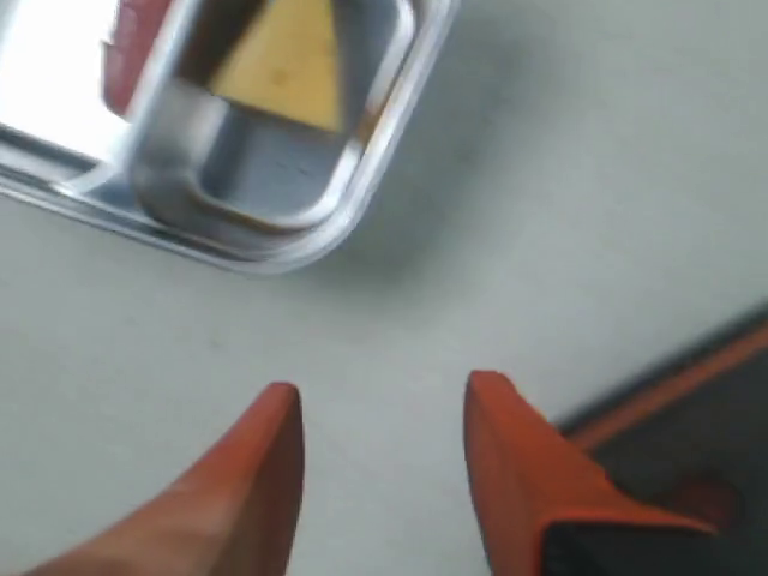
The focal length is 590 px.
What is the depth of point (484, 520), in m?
0.11
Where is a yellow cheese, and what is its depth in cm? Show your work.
Location: (281, 69)
Edges: (222, 65), (337, 65)
Apparent span = 337 − 222 = 115 px
Physical span ≈ 4.3 cm
Depth = focal length × physical span ÷ apparent span = 590 × 4.3 ÷ 115 = 22.1 cm
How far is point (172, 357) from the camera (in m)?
0.27
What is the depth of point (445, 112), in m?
0.26
